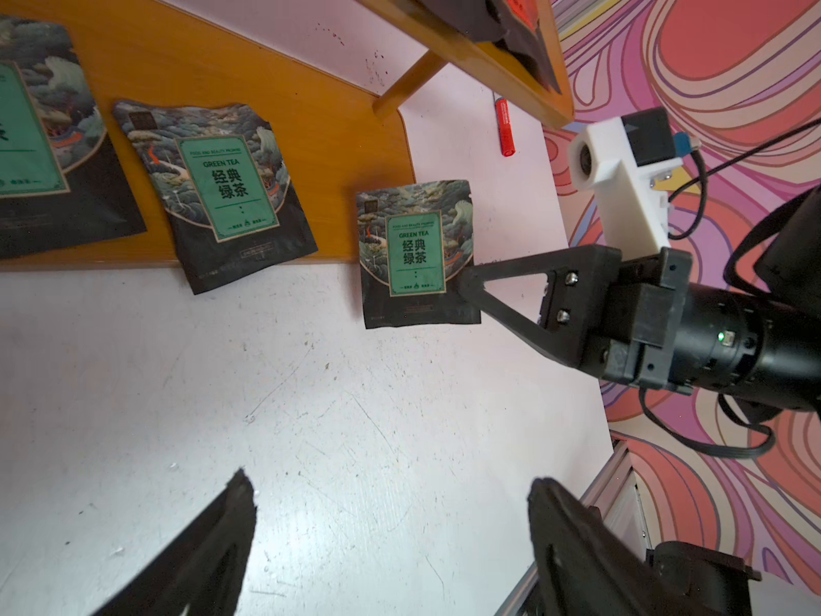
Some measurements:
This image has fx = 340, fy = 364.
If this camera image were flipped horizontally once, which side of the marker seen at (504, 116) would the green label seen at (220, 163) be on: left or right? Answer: Right
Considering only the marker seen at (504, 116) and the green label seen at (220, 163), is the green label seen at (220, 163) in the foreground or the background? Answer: The foreground
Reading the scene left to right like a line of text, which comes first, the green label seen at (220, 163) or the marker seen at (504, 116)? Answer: The green label
